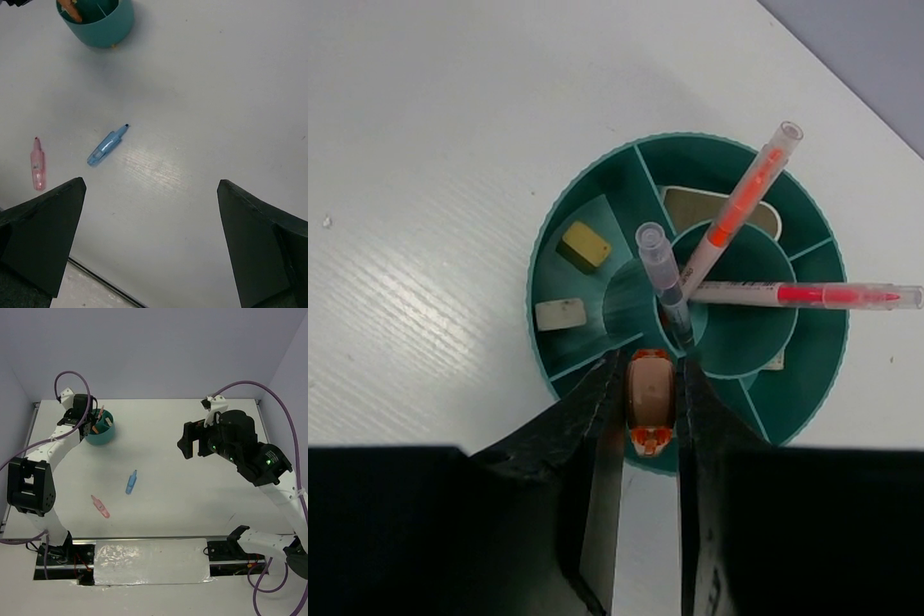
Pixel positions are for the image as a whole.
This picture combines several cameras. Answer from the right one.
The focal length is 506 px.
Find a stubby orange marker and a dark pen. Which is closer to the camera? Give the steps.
Stubby orange marker: at (650, 395), depth: about 13.1 cm
Dark pen: at (663, 271), depth: about 15.3 cm
Comparison: 13.1 < 15.3
Answer: stubby orange marker
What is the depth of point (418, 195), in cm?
27.0
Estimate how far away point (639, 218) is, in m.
0.242
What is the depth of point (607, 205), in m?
0.271
